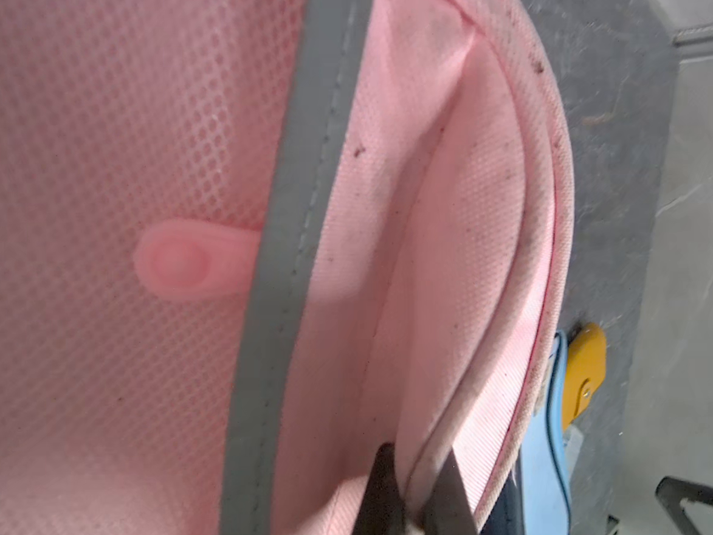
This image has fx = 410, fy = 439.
**Question:** Find the distance between the point at <51, 174> and the camera. Give it in cm.
**Answer:** 6.9 cm

**Question:** How far is the point at <423, 31> from me, looking through this camera, in cm?
**Answer:** 6.7 cm

**Question:** What depth would a depth sensor at the camera report for the point at <704, 96>, in cm?
**Answer:** 54.7 cm

**Question:** What's the distance from my viewpoint to the point at <633, 434>, in cm?
**Answer:** 63.4 cm

**Question:** The point at <704, 96> from the point at <51, 174>, distance, in cm?
**Answer:** 79.3 cm

**Question:** I'm trying to figure out if the point at <650, 414> or the point at <590, 308> is closer to the camera. Which?
**Answer:** the point at <590, 308>

**Question:** please estimate depth for the point at <6, 52>
Give it in cm.
**Answer:** 6.4 cm

**Question:** Quick check: how far is the point at <633, 434> from the point at <650, 414>, in cm?
**Answer:** 4.5 cm

